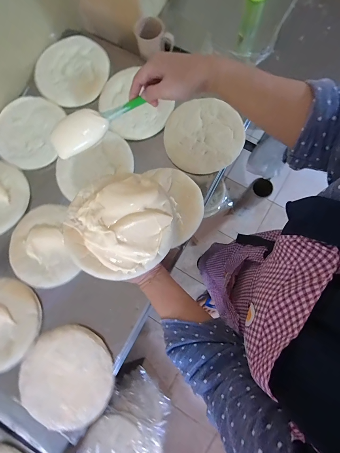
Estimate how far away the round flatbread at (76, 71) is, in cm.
67.6
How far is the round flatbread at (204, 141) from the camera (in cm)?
60.8
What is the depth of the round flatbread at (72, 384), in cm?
52.0
